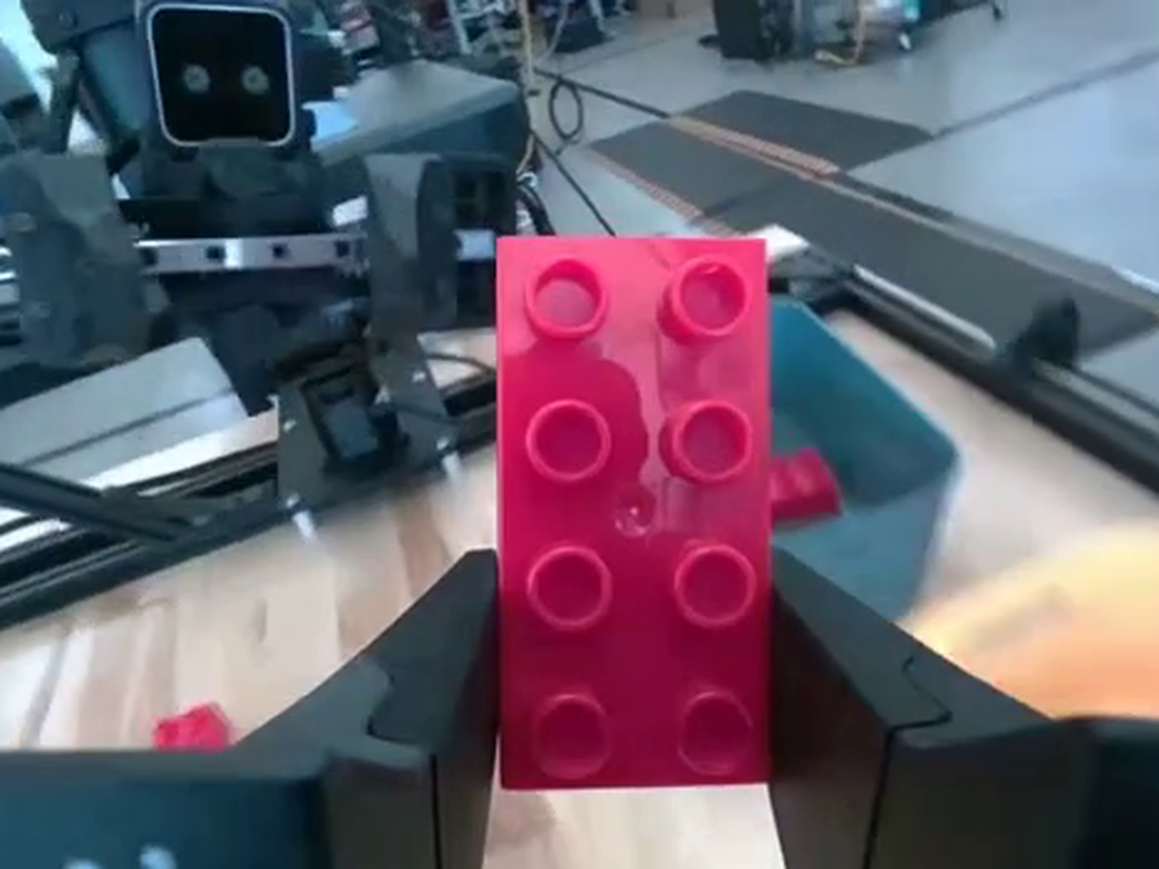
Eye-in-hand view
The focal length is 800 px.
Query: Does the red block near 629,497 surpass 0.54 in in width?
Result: Yep.
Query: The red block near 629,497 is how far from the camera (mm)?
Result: Close to 93 mm.
